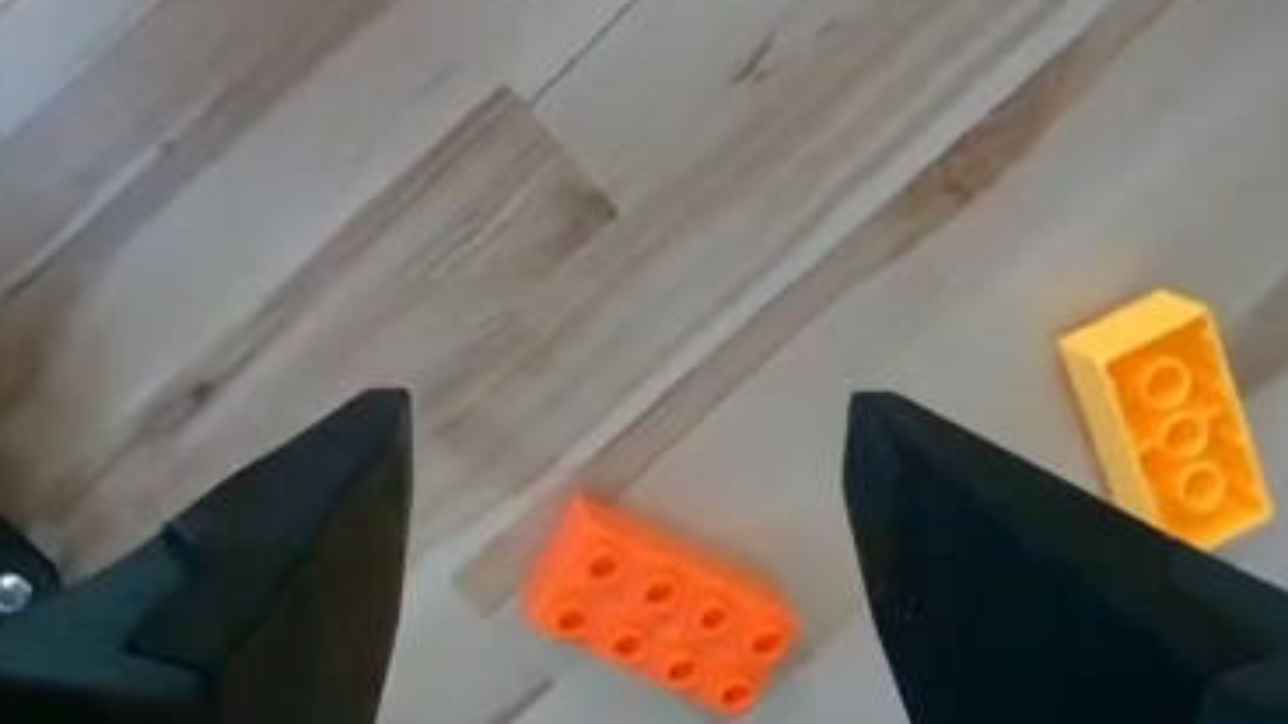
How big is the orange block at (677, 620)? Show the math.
Real size ≈ 6.8 cm
Edges: (544, 553), (773, 668)
Size in pixels = √((773 - 544)² + (668 - 553)²) = 256 px
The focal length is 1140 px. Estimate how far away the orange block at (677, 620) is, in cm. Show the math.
Distance from the camera = focal length · real size / size in pixels = 1140 · 6.8 / 256 = 30.3 cm
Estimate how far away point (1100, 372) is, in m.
0.285
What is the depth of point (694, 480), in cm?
29.9
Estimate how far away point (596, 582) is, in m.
0.281
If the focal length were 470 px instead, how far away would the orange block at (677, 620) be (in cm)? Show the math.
Distance from the camera = focal length · real size / size in pixels = 470 · 6.8 / 256 = 12.5 cm
